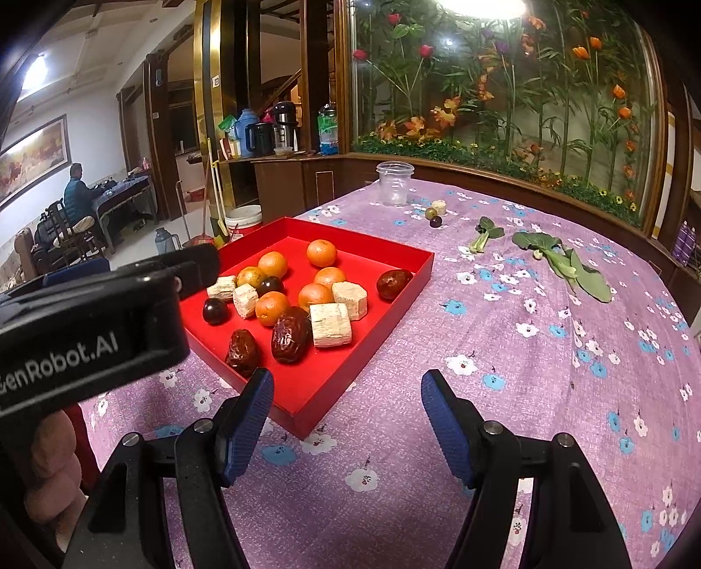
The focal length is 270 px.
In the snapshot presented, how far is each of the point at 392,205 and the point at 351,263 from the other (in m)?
0.26

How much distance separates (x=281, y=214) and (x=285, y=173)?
0.30 m

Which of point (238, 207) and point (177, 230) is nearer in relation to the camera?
point (238, 207)

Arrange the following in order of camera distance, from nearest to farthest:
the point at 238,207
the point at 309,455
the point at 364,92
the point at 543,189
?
the point at 309,455 → the point at 543,189 → the point at 364,92 → the point at 238,207

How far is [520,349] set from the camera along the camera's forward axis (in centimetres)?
21.5

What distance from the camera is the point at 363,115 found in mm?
1276

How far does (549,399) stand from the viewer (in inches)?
6.51

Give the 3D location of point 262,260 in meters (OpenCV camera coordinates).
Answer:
(-0.097, -0.049, 0.298)

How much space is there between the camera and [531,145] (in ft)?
3.02

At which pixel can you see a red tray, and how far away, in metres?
(343, 381), 0.182 metres

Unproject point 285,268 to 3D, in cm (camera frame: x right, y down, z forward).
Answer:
(-7.0, -4.0, 30.4)

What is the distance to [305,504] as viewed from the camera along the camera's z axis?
0.12 metres

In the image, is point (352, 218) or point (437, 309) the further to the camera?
point (352, 218)

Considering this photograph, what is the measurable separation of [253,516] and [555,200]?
4.803ft

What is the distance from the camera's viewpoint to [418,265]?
0.31m

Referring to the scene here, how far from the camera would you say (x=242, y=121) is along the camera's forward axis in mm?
1388

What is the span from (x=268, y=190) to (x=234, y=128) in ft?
1.79

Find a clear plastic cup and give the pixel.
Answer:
(395, 184)

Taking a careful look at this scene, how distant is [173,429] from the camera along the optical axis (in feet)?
0.51
